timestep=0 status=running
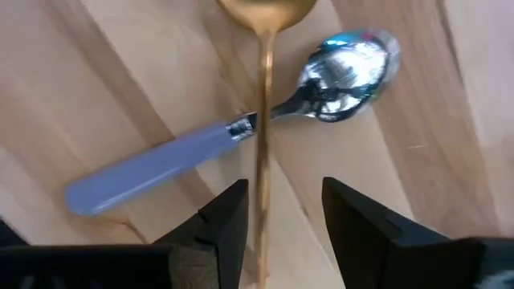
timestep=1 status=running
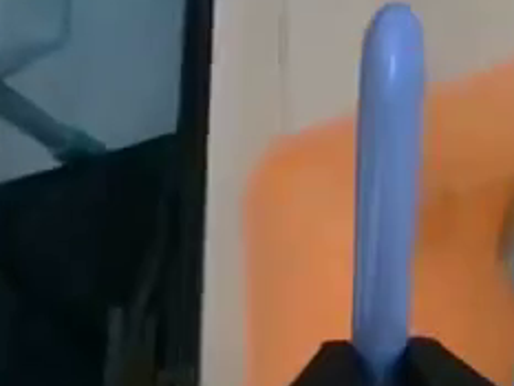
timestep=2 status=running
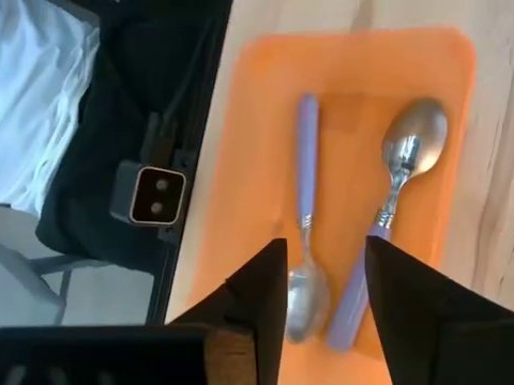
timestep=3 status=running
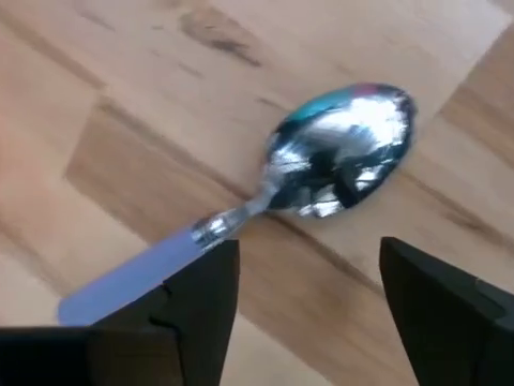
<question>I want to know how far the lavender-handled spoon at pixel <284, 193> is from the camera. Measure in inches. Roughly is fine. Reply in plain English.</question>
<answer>The camera is 4 inches from the lavender-handled spoon at pixel <284, 193>.</answer>
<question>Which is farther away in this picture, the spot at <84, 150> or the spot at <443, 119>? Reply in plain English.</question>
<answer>Probably the spot at <84, 150>.</answer>
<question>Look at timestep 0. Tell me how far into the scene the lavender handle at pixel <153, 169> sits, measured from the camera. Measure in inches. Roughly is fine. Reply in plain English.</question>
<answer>Roughly 5 inches.</answer>
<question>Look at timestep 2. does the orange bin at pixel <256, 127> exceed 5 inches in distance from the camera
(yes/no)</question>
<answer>Yes</answer>
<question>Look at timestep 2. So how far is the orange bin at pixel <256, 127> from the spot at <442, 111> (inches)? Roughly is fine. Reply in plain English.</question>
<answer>They're about 5 inches apart.</answer>
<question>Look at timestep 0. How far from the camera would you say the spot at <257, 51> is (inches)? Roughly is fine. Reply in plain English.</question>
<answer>4 inches.</answer>
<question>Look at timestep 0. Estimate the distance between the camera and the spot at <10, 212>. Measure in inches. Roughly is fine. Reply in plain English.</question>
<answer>I'd say 5 inches.</answer>
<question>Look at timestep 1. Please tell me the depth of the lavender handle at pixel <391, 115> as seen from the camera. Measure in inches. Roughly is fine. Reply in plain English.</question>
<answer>It's roughly 4 inches from the lens.</answer>
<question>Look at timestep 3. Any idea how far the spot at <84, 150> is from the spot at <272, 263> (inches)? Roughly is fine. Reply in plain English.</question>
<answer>It's about 3 inches.</answer>
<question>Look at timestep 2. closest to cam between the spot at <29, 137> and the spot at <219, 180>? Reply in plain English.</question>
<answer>It looks like the spot at <219, 180> is nearer.</answer>
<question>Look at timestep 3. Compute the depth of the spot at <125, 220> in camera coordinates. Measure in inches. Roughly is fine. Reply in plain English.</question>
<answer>6 inches, roughly.</answer>
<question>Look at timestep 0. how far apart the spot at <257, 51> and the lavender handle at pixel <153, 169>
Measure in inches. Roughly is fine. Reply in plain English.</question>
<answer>Roughly 3 inches.</answer>
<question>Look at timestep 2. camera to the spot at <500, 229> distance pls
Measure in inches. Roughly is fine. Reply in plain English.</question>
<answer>Roughly 7 inches.</answer>
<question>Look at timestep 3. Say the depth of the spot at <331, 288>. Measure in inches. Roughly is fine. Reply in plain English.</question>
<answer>Estimated at 5 inches.</answer>
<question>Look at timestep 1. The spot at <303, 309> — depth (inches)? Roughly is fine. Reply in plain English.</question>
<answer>Depth: 12 inches.</answer>
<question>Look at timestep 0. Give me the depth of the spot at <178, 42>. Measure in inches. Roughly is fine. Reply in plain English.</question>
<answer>Roughly 4 inches.</answer>
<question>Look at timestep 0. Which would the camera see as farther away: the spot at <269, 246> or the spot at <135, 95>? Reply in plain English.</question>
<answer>The spot at <269, 246> lies farther out.</answer>
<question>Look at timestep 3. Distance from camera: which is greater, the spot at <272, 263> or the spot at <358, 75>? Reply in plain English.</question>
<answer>The spot at <272, 263> is more distant.</answer>
